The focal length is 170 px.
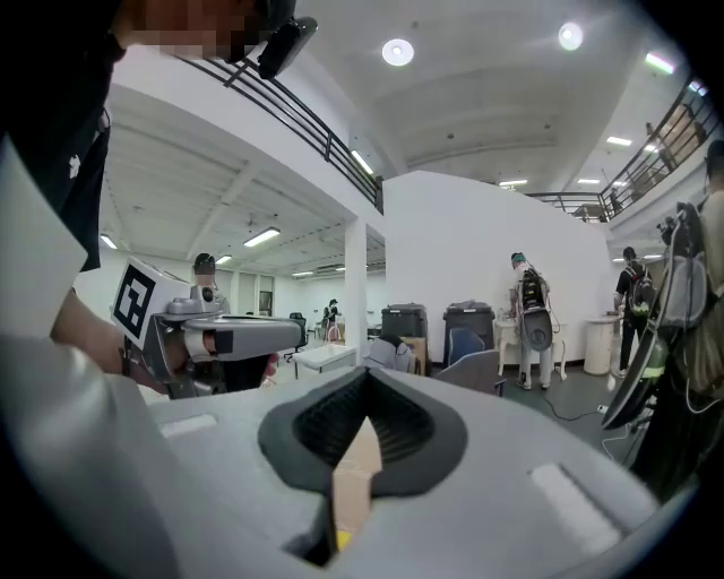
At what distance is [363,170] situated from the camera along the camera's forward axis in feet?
9.539

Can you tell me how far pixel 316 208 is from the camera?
2.514 m

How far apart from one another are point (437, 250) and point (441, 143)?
4535mm

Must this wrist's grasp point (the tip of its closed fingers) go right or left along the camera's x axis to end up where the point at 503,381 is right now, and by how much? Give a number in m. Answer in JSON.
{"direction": "right", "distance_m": 1.158}

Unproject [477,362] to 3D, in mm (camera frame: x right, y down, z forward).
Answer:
(610, 433, 803)

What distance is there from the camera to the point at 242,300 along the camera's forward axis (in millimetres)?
4652

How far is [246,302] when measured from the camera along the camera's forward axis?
4.721m

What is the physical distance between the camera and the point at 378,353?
154.7 cm

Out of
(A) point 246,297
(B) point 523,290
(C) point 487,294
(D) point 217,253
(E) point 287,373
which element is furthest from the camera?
(A) point 246,297

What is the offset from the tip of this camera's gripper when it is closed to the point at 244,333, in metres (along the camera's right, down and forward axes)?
(-0.095, -0.012, 0.015)

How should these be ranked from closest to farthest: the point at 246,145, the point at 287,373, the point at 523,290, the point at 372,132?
the point at 246,145 → the point at 523,290 → the point at 287,373 → the point at 372,132

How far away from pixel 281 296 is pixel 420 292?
438.4cm

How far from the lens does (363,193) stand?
2.696 meters

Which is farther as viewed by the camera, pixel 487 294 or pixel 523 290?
pixel 487 294

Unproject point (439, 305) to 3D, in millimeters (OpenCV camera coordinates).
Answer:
(1156, 349, 2620)

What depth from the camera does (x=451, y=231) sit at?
8.564 feet

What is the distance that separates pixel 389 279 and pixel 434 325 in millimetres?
1097

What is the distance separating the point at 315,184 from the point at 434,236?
2038mm

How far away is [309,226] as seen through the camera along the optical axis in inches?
122.74

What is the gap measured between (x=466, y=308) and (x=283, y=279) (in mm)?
5281

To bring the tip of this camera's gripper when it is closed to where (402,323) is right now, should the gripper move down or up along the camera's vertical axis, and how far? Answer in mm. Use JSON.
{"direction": "down", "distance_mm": 447}

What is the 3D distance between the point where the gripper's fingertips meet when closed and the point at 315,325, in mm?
5870

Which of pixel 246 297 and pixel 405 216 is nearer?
pixel 405 216

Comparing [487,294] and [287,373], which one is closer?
[487,294]

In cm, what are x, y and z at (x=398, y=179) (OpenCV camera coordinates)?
(63.9, -215.1, 316.0)

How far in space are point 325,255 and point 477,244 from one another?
386.9 cm

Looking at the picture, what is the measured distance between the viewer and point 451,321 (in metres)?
1.860
